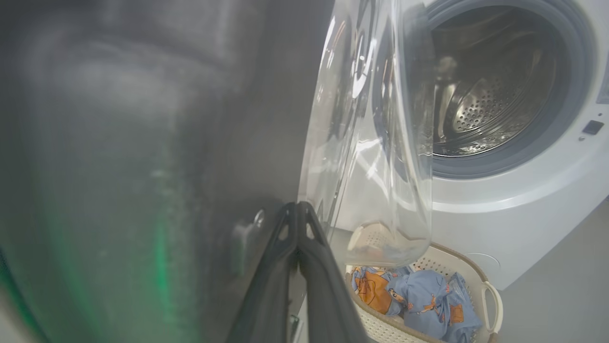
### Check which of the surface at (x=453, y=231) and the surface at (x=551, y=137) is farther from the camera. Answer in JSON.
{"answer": "surface at (x=453, y=231)"}

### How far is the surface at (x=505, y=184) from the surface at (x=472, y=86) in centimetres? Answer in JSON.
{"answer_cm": 20.3}

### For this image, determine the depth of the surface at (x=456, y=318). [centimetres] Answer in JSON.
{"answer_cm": 43.8}

